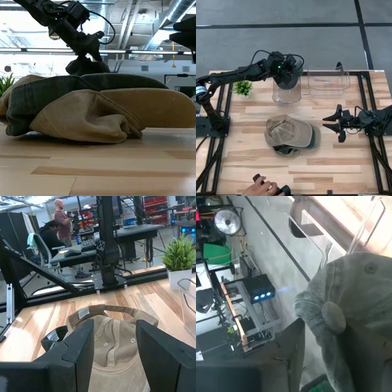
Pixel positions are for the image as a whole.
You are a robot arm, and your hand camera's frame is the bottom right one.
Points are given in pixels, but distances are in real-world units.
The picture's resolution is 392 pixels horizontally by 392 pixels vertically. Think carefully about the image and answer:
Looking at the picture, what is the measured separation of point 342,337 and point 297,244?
221.1 centimetres

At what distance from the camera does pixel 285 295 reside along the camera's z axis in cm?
309.0

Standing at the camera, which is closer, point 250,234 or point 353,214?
point 353,214

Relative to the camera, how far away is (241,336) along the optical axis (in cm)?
302.9

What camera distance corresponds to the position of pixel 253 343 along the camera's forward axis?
3.461 metres

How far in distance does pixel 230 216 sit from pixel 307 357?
313.3 centimetres

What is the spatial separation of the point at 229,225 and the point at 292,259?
6.799ft

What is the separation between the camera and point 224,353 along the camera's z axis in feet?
12.883

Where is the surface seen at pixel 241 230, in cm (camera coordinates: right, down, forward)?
(-116.6, -144.8, 410.4)

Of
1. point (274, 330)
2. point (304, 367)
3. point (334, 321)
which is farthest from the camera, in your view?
point (274, 330)

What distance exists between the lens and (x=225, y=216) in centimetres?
366.2

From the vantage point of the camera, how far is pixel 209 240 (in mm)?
4749

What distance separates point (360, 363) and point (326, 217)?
353 millimetres

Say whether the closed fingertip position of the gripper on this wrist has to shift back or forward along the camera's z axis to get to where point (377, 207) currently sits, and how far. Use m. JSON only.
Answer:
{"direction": "forward", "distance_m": 0.159}

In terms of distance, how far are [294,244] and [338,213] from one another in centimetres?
200.0

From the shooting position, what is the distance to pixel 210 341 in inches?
158.23

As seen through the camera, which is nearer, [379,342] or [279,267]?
[379,342]

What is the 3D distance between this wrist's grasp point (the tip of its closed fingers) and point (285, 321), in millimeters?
3372

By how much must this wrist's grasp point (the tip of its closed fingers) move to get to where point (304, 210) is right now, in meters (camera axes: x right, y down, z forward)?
(0.006, -0.213, 0.299)

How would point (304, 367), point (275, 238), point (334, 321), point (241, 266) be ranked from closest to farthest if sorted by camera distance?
point (334, 321) → point (275, 238) → point (304, 367) → point (241, 266)

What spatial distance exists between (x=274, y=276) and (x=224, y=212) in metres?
1.714

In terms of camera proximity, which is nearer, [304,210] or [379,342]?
[379,342]

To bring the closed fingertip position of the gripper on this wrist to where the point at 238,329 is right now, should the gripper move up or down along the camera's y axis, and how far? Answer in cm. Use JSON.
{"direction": "down", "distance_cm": 57.3}

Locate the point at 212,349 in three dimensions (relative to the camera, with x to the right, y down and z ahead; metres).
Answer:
(-1.746, 1.194, 3.935)

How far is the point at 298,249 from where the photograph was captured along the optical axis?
2.227 m

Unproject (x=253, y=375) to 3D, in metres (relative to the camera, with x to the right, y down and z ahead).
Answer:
(-0.008, 0.016, 0.036)

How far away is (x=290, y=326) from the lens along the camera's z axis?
0.091 metres
